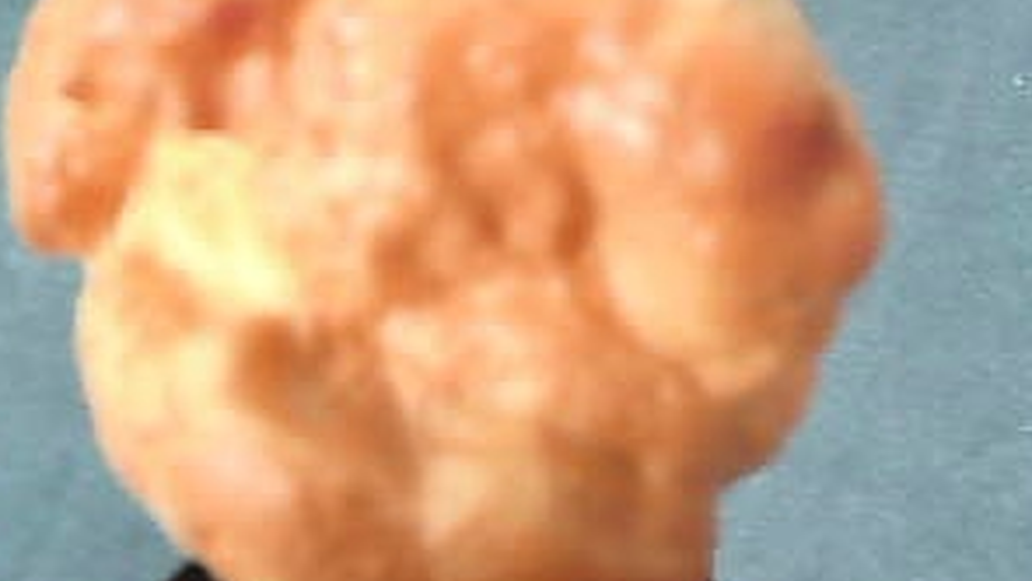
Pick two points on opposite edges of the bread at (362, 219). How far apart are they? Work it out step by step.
Physical size: about 4.9 cm
Endpoints: (22, 39), (783, 442)
Size in the image = sqrt((783 - 22)^2 + (442 - 39)^2) = 861 px
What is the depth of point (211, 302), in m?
0.08
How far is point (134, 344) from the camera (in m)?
0.08
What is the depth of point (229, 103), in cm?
8.6
